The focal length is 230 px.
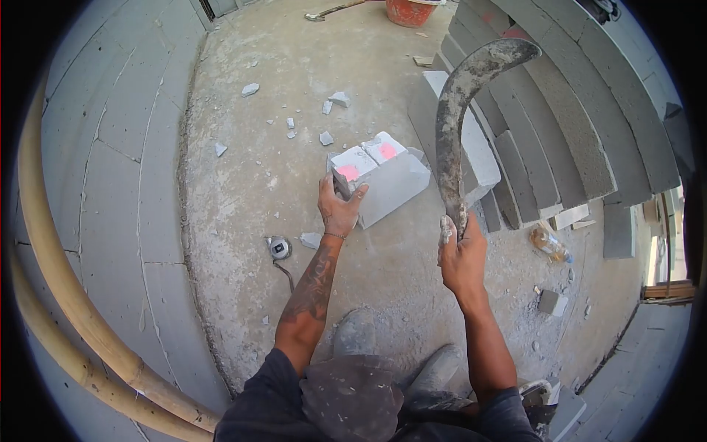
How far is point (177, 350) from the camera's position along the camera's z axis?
15.61 inches

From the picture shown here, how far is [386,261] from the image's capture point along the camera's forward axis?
0.58 m

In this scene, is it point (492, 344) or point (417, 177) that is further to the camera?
point (417, 177)

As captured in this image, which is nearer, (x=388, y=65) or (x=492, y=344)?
(x=492, y=344)

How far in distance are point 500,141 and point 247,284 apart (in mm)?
778

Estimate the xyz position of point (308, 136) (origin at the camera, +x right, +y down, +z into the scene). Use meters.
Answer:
(-0.143, -0.272, 0.628)

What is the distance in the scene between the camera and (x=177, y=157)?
1.902 feet

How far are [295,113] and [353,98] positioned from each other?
0.629 feet

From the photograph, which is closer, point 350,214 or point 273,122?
point 350,214

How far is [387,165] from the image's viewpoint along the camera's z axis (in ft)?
1.35

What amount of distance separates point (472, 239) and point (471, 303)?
8.8 centimetres

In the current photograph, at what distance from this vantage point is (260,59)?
665 mm

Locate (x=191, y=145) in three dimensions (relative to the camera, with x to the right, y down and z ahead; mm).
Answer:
(-600, -303, 625)

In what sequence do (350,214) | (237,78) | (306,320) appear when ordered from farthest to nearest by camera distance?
(237,78), (350,214), (306,320)

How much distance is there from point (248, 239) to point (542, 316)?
98.8 cm

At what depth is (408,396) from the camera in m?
0.45

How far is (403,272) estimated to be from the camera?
0.58 metres

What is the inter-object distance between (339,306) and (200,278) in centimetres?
44.8

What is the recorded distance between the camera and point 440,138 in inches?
10.96

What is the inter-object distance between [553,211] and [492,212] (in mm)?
223

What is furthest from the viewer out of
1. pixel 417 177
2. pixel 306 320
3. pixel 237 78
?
pixel 237 78

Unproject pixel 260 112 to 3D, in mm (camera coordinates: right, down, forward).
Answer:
(-322, -387, 640)

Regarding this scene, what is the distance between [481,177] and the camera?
1.349ft
